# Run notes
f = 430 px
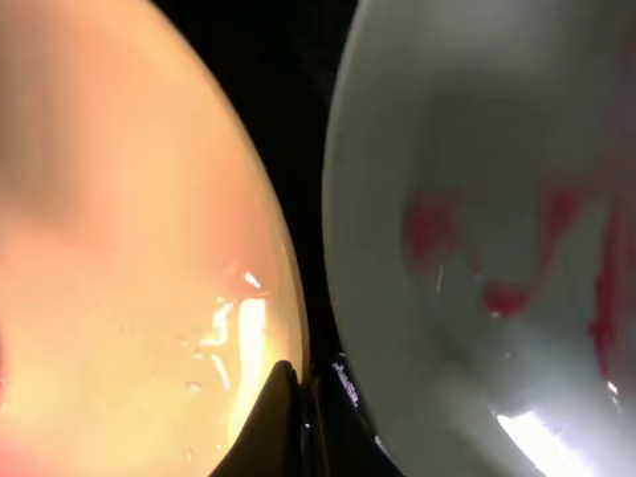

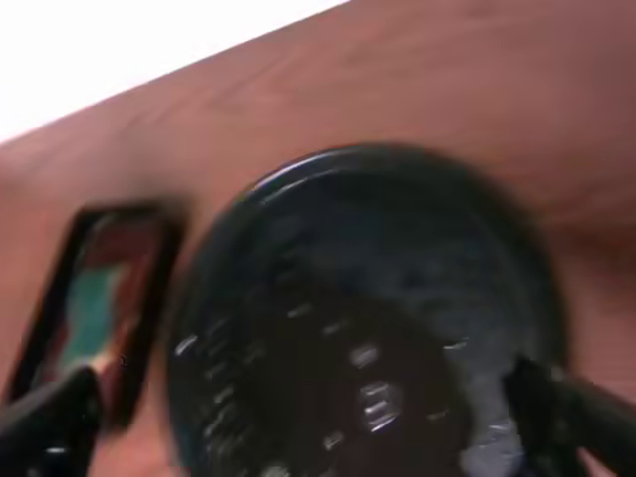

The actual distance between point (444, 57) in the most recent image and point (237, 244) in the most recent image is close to 0.290m.
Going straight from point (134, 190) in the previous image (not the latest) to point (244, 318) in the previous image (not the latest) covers 0.043m.
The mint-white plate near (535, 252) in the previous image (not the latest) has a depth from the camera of 0.088m.
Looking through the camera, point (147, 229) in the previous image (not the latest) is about 0.109m away.
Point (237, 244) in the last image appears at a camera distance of 0.458m.
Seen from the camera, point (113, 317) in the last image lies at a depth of 0.496m.
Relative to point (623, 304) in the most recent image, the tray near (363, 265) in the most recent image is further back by 0.090m.
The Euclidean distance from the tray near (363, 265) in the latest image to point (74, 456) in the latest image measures 0.322m.
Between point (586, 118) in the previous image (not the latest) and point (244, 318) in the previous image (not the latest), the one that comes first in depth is point (586, 118) in the previous image (not the latest).
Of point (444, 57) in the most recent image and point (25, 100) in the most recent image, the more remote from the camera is point (25, 100) in the most recent image.
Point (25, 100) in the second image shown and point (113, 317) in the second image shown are 0.554m apart.
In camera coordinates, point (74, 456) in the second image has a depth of 0.082m.
